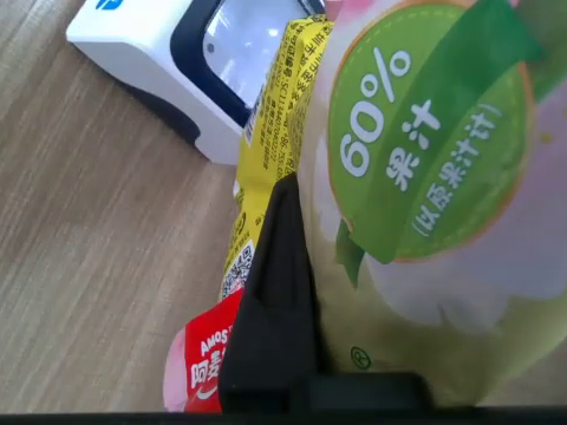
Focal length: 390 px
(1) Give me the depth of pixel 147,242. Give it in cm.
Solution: About 26.6 cm
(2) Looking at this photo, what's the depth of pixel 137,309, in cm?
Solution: About 27.5 cm
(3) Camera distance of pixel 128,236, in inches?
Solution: About 9.9 in
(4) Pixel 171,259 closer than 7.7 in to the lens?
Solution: No
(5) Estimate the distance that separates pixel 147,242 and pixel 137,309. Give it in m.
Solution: About 0.051 m
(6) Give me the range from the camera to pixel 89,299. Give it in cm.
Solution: About 24.3 cm
